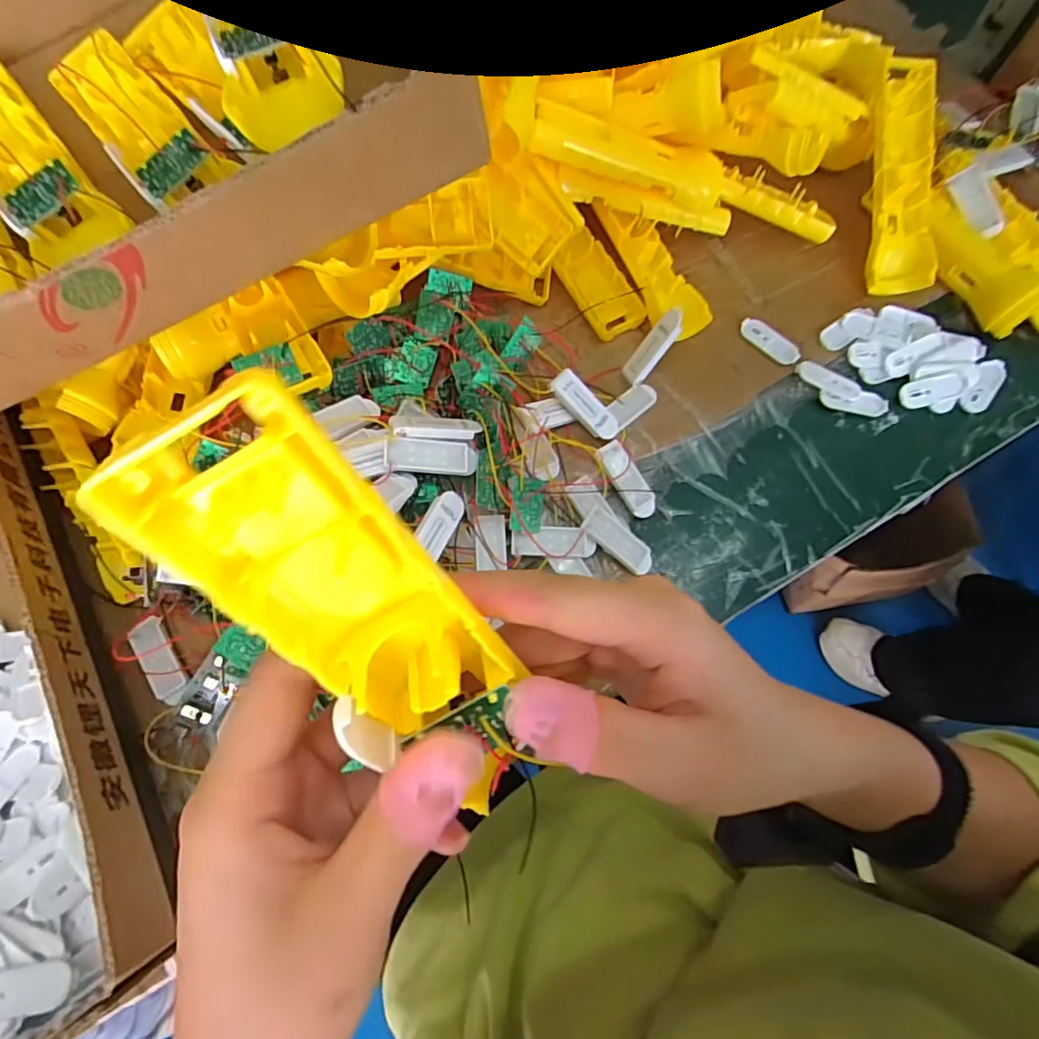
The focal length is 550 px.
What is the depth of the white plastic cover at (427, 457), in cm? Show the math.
Edge pixels: (387, 453), (477, 461)
True size ~ 5.6 cm
Size in the image = sqrt((477 - 387)**2 + (461 - 453)**2) = 90 px
Depth = focal length * true size / size in the image = 550 * 5.6 / 90 = 34.2 cm
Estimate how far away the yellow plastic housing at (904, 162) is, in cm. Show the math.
Edge pixels: (898, 56), (898, 296)
True size ~ 18.2 cm
Size in the image = 296 - 56 = 240 px
Depth = focal length * true size / size in the image = 550 * 18.2 / 240 = 41.7 cm
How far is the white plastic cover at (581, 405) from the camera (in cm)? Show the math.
Edge pixels: (556, 376), (615, 437)
True size ~ 6.0 cm
Size in the image = sqrt((615 - 556)**2 + (437 - 376)**2) = 85 px
Depth = focal length * true size / size in the image = 550 * 6.0 / 85 = 38.8 cm
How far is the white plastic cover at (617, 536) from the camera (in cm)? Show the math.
Edge pixels: (590, 511), (648, 572)
True size ~ 5.8 cm
Size in the image = sqrt((648 - 590)**2 + (572 - 511)**2) = 84 px
Depth = focal length * true size / size in the image = 550 * 5.8 / 84 = 38.0 cm
